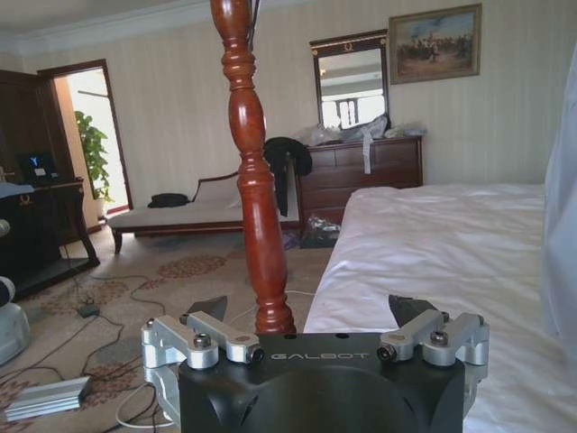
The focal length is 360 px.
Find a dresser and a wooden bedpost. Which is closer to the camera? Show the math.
Dresser: at (337, 176), depth ≈ 332.5 cm
Wooden bedpost: at (231, 13), depth ≈ 71.8 cm
Compare the depths: 71.8 < 332.5
Closer to the camera: wooden bedpost
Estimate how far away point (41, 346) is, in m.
1.86
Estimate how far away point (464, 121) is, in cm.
344.9
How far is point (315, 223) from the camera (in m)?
3.40
